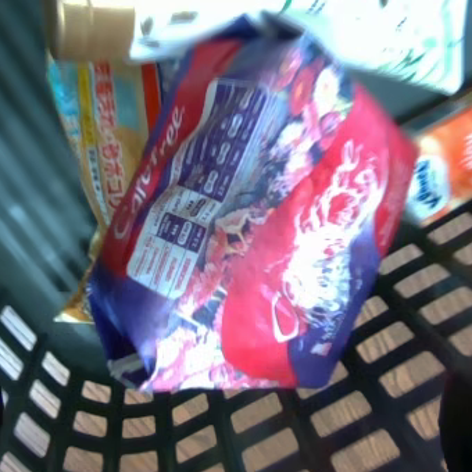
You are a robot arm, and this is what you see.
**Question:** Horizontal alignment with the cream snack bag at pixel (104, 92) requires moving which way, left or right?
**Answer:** left

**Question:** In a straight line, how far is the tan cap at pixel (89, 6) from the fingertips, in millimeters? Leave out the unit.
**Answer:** 135

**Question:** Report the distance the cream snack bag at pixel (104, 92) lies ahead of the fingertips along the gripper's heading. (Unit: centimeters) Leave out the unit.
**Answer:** 12.4

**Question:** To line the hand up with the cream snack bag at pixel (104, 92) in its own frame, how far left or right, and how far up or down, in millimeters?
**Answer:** left 45, up 42

